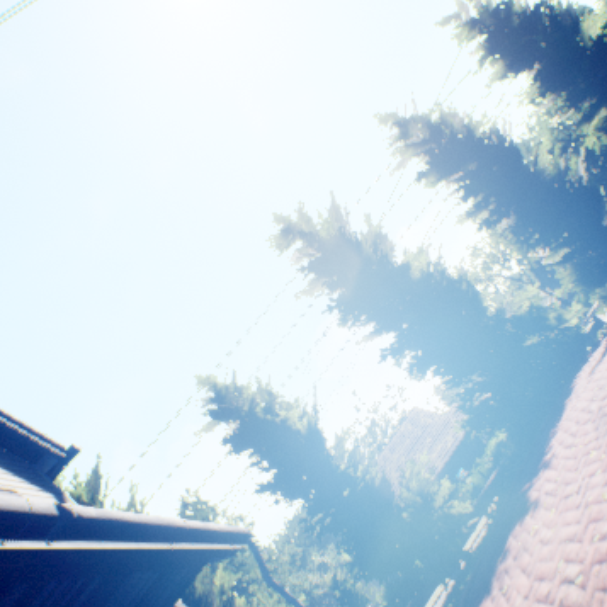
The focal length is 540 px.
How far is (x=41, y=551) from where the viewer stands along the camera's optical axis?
3.89 m

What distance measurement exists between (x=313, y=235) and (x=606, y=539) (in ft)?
48.0

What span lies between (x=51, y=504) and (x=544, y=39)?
815 inches

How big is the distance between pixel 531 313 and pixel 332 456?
6.77 metres

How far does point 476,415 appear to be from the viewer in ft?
48.5

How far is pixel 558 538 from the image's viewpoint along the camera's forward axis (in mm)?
4769

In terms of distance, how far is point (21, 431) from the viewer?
9279 millimetres

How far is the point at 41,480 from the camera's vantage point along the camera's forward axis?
914 cm

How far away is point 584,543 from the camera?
4094 mm

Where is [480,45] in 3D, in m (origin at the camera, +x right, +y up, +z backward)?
(6.58, 9.36, -20.10)

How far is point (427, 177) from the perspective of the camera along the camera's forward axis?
729 inches

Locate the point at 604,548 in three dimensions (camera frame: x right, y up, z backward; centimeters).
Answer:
(222, -180, -366)

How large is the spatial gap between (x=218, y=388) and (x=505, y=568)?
11138 mm

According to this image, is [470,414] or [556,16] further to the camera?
[556,16]

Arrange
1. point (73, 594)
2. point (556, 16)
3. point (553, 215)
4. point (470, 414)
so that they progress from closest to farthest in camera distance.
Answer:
point (73, 594)
point (470, 414)
point (553, 215)
point (556, 16)

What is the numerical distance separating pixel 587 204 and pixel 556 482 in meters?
13.0

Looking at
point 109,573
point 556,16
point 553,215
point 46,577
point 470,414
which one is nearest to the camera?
point 46,577

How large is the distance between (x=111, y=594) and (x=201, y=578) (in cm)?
882

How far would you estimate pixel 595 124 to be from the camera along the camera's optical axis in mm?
20175

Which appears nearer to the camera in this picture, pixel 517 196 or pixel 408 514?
pixel 408 514

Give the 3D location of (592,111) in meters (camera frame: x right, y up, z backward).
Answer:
(9.95, 6.51, -18.22)

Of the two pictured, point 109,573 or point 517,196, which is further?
point 517,196

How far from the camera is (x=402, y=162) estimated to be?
19.9 metres
